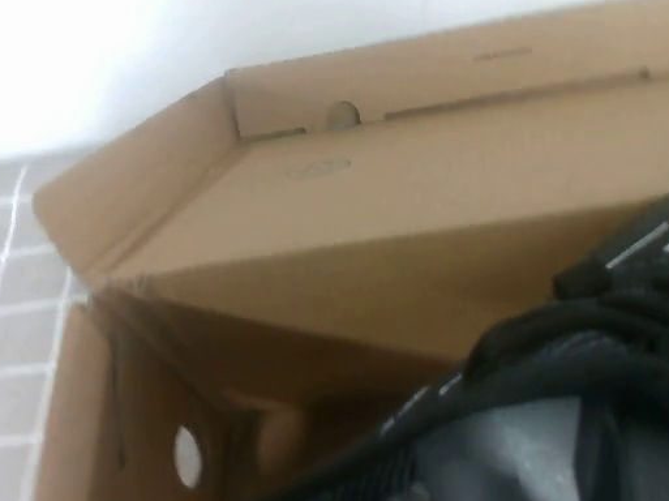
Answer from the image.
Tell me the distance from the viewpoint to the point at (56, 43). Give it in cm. 51.6 cm
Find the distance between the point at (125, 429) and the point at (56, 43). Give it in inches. 13.0 in
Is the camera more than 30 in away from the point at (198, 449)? no
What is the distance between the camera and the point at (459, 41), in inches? 16.8 in
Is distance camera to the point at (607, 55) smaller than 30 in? yes
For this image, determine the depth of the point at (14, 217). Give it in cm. 50.9 cm
